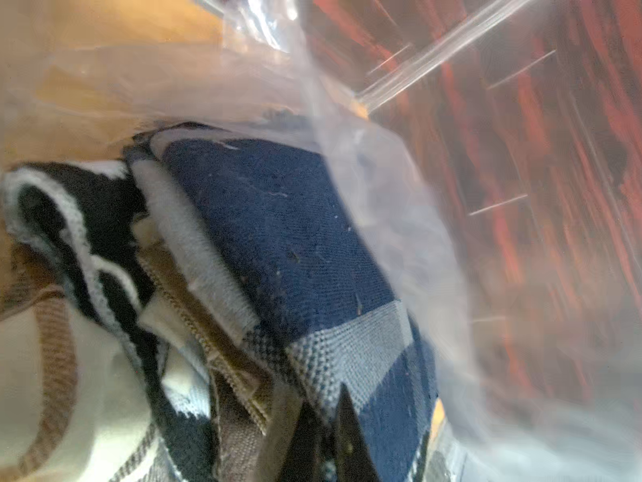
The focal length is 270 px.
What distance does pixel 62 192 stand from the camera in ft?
0.359

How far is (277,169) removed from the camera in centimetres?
14.6

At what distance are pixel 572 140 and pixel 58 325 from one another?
732 millimetres

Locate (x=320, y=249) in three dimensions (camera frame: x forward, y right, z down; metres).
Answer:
(0.133, 0.000, 0.004)

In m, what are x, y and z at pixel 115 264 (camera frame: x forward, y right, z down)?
(0.117, -0.089, 0.010)

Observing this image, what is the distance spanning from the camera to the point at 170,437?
0.392 feet

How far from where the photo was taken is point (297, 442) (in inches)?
2.70

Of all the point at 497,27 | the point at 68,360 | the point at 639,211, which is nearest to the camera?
the point at 68,360

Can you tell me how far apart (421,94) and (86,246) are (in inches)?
28.25

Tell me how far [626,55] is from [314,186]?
650 mm

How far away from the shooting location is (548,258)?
1.797 feet

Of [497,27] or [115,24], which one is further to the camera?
[497,27]

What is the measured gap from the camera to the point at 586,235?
20.11 inches

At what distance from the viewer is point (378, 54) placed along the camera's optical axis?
23.45 inches

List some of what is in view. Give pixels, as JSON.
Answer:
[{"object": "scarf", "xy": [285, 233]}]

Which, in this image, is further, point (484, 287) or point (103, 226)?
point (484, 287)

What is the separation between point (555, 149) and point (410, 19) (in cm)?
36.5

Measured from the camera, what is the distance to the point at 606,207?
0.492 m
